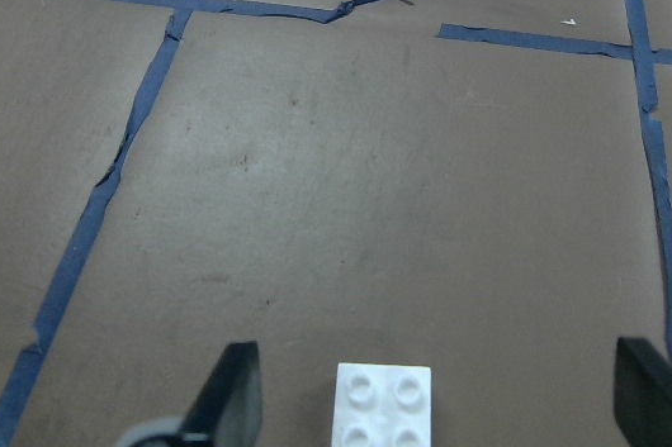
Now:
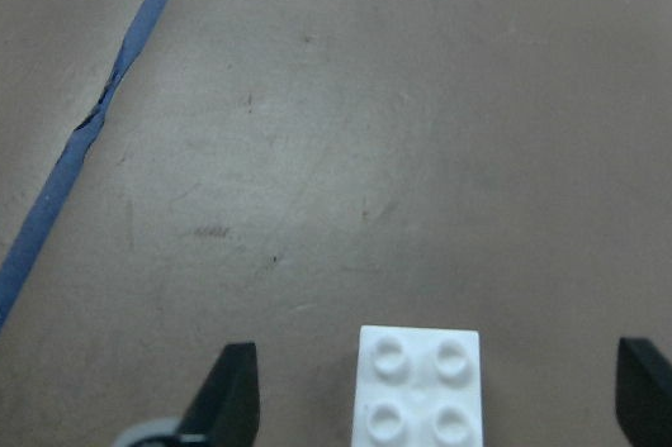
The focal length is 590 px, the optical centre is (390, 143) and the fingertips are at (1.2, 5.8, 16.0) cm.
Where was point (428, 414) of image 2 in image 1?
[390, 434]
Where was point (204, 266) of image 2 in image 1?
[210, 308]
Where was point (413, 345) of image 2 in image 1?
[379, 379]
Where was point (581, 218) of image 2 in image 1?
[520, 266]
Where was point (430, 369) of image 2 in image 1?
[392, 399]
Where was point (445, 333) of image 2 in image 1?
[405, 369]
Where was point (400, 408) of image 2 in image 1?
[368, 430]
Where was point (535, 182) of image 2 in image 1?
[483, 235]
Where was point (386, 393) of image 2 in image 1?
[357, 417]
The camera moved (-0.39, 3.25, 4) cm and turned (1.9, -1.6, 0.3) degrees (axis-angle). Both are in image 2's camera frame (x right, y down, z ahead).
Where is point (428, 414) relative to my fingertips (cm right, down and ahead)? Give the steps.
In image 1: (390, 434)
Lens distortion: small
Without the rotation = (390, 434) rotated by (-1.9, 1.6, -0.3) degrees = (408, 459)
Disparity in y = 459 - 414 = 45 px
Pixels from centre = 459 - 143 = 316 px
Depth = (focal length × move down - pixels from centre × move ahead) / disparity = (590 × 3.25 - 316 × 4) / 45 = (1917.5 - 1264) / 45 = 653.5 / 45 = 14.5 cm
Right of the camera = (x - centre x) × depth / focal length = (428 - 390) × 14.5 / 590 = 0.9 cm
Down from the camera = (y - centre y) × depth / focal length = (414 - 143) × 14.5 / 590 = 6.7 cm
From the fingertips = (right, down, depth) - fingertips = (0.9, 6.7, 14.5) - (1.2, 5.8, 16.0) = (-0.3, 0.9, -1.5) cm
Would the fingertips close on that exact spot? yes
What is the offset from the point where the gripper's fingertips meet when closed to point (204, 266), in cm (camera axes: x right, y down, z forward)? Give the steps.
In image 1: (210, 308)
Lens distortion: small
Without the rotation = (210, 308) rotated by (-1.9, 1.6, -0.3) degrees = (227, 329)
Disparity in y = 329 - 266 = 63 px
Pixels from centre = 329 - 143 = 186 px
Depth = (focal length × move down - pixels from centre × move ahead) / disparity = (590 × 3.25 - 186 × 4) / 63 = (1917.5 - 744) / 63 = 1173.5 / 63 = 18.6 cm
Right of the camera = (x - centre x) × depth / focal length = (204 - 390) × 18.6 / 590 = -5.9 cm
Down from the camera = (y - centre y) × depth / focal length = (266 - 143) × 18.6 / 590 = 3.9 cm
From the fingertips = (right, down, depth) - fingertips = (-5.9, 3.9, 18.6) - (1.2, 5.8, 16.0) = (-7.1, -1.9, 2.6) cm
Would the fingertips close on that exact spot? no
